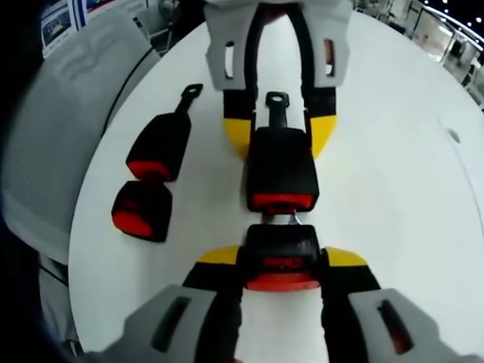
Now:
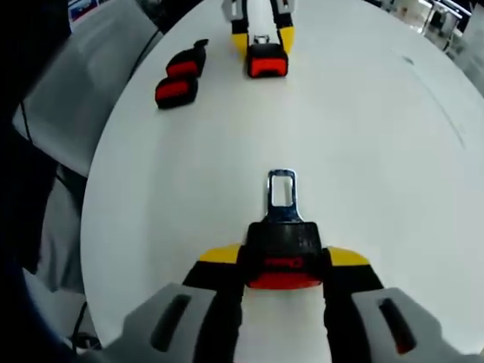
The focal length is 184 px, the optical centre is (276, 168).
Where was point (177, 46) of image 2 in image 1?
[163, 86]
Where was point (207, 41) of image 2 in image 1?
[200, 89]
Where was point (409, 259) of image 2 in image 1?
out of view
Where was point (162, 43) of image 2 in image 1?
[150, 73]
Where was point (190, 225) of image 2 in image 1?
out of view
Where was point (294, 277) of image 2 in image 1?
moved
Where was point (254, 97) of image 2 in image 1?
hidden
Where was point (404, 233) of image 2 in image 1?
out of view
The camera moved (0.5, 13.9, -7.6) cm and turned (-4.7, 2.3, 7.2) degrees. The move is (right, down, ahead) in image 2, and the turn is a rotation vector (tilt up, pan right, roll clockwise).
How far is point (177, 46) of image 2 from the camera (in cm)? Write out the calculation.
Match in image 1: (163, 86)
Lens distortion: too large to triangulate
Depth by eye ~ 29.3 cm
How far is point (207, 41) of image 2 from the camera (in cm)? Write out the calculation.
Match in image 1: (200, 89)
Lens distortion: too large to triangulate
Depth by eye ~ 28.1 cm
